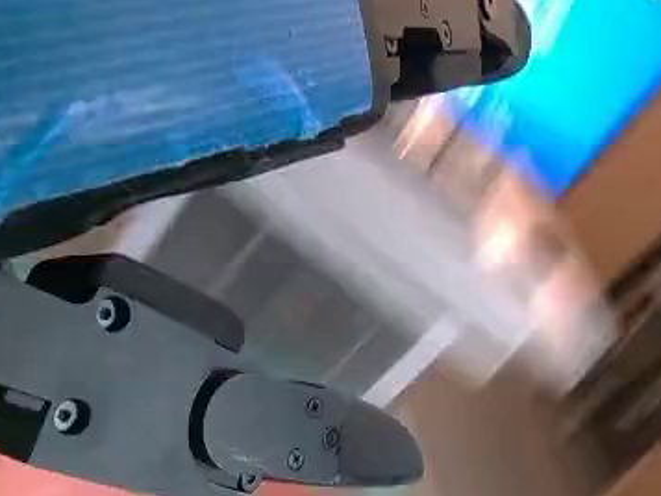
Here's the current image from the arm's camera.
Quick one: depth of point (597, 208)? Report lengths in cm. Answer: 312.0
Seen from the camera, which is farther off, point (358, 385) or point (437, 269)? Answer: point (358, 385)
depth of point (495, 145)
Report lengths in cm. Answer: 117.2
